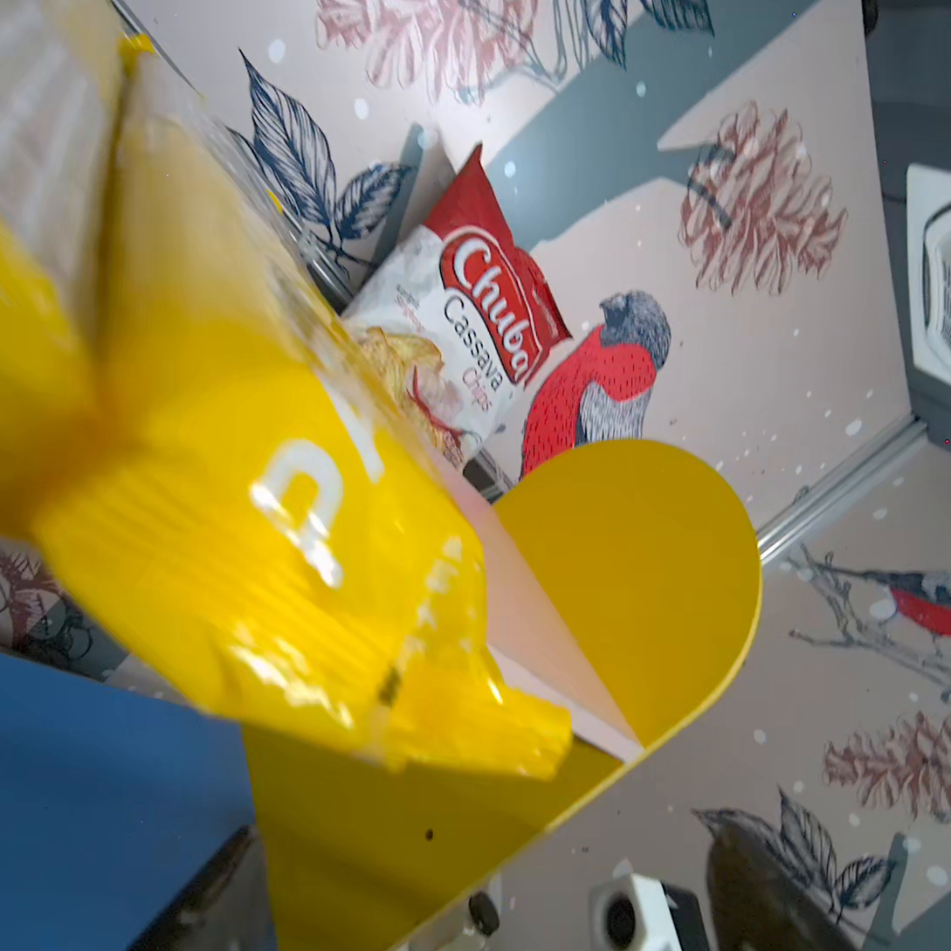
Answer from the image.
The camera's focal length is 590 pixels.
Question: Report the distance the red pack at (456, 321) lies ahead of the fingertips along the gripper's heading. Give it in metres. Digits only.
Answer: 0.393

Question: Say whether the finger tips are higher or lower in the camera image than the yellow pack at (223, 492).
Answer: Lower.

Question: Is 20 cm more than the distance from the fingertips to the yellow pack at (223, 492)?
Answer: Yes.

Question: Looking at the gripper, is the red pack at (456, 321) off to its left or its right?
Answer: left

